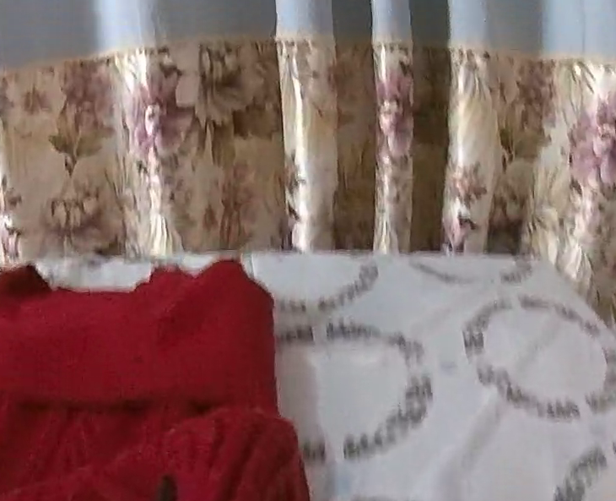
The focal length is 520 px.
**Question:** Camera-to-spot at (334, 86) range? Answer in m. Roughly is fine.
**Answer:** ~0.63m.

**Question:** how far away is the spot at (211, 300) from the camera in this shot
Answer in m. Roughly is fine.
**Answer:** ~0.39m.

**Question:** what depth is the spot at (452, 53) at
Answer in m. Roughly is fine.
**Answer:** ~0.62m.

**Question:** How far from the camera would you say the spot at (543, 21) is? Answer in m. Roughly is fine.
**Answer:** ~0.62m.

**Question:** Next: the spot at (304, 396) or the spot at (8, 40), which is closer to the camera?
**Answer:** The spot at (304, 396).

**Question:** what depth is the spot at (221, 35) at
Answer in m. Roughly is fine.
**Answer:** ~0.66m.

